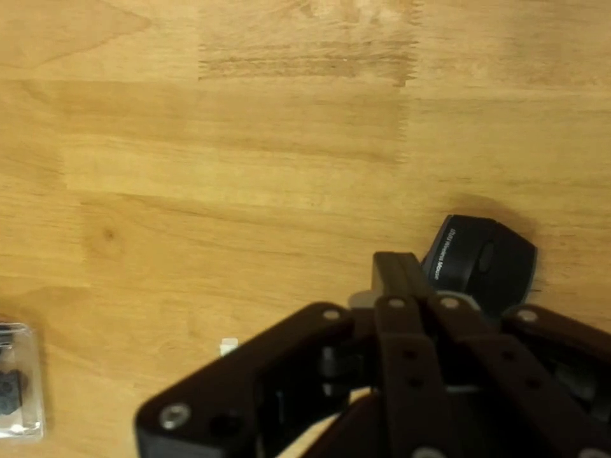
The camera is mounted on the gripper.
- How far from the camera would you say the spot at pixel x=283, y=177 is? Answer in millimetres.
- 304 mm
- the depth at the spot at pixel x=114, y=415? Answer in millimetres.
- 389 mm
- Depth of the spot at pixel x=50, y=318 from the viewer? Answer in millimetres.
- 382 mm
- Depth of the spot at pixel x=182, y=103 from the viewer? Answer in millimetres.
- 310 mm
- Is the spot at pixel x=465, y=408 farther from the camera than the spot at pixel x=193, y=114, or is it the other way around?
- The spot at pixel x=193, y=114
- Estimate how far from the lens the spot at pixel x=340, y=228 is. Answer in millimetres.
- 302 mm
